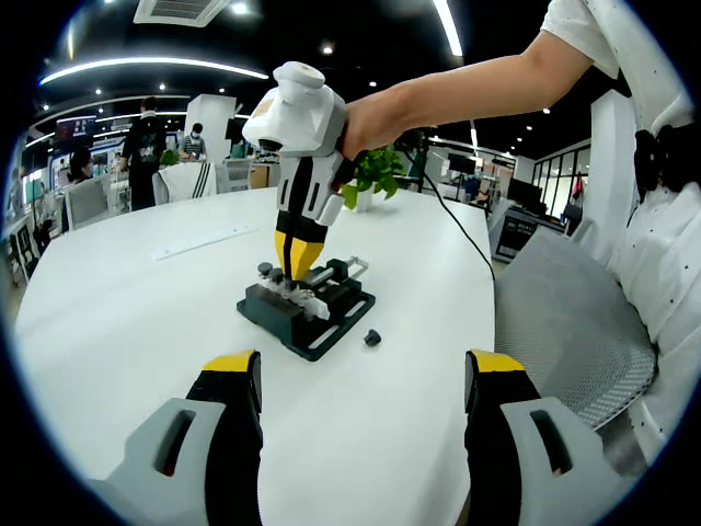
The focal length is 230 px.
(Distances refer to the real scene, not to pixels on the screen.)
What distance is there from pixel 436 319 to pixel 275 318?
8.80 inches

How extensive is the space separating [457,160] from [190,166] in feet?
14.981

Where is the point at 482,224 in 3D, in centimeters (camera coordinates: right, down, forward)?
(65.1, -15.5, 108.1)

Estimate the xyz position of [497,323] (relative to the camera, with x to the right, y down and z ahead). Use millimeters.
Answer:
(241, 121, 333)

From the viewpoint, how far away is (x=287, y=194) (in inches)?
9.01

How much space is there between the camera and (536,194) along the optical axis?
2.537m

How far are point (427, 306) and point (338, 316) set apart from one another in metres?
0.145

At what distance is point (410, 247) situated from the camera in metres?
0.594

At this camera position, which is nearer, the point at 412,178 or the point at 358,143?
the point at 358,143

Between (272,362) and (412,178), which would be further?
(412,178)

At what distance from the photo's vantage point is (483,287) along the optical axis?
1.403 ft

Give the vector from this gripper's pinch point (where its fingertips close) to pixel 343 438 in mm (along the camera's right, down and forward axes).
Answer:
(-16, 94, 29)

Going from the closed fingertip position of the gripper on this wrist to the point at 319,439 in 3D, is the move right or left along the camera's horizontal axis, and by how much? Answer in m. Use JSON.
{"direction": "left", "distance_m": 0.035}

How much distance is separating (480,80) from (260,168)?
4.864 m

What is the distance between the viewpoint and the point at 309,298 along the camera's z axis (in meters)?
0.246

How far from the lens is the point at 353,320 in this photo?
0.291m

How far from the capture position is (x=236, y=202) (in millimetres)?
870

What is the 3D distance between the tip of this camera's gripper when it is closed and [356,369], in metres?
0.123

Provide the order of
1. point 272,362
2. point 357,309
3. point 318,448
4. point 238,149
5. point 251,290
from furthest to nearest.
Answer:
point 238,149 → point 357,309 → point 251,290 → point 272,362 → point 318,448

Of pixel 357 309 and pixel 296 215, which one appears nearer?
pixel 296 215

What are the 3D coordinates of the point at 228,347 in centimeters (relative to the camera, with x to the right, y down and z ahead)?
(-14.5, 10.5, 21.4)

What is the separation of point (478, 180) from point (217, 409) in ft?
17.798

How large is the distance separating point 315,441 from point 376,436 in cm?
5.0

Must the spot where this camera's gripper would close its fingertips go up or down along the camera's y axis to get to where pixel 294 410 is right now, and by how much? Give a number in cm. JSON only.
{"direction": "down", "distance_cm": 8.0}

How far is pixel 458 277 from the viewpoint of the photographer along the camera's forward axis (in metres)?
0.457

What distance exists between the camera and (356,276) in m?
0.411

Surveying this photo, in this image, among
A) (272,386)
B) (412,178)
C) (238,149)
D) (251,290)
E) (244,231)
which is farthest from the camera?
(238,149)
